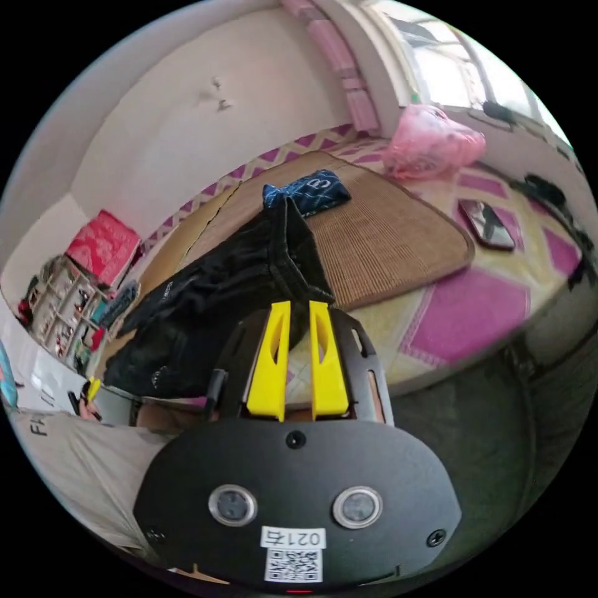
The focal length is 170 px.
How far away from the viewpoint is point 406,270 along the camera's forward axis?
27.7 cm

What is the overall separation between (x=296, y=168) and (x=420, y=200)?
3.876 feet

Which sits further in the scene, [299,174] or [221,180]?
[221,180]

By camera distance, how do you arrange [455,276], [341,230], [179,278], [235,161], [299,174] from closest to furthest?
[455,276] → [341,230] → [179,278] → [299,174] → [235,161]

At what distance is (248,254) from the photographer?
470mm

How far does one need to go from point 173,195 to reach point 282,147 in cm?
154.6

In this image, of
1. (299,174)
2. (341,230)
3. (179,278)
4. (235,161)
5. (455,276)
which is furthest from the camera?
(235,161)

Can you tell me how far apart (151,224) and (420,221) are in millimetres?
3170

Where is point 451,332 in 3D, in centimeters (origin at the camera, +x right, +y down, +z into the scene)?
(20.6, 4.0, 19.0)

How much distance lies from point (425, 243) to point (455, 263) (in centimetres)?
7.5

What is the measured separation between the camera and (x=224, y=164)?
158.8 centimetres

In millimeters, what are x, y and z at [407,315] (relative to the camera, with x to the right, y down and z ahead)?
(158, 17, 239)

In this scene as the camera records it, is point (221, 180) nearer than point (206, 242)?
No

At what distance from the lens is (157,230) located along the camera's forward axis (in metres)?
2.03

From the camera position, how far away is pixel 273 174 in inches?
52.85

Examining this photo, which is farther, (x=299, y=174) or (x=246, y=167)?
(x=246, y=167)

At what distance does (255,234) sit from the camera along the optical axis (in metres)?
0.50

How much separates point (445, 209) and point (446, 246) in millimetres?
145

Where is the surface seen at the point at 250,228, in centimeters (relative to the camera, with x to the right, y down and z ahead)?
(-17.4, -25.3, 55.0)

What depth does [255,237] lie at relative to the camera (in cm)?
49.0

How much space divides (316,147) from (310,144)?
8.0 cm

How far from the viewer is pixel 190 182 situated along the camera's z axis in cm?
166.9

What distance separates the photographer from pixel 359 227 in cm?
39.8
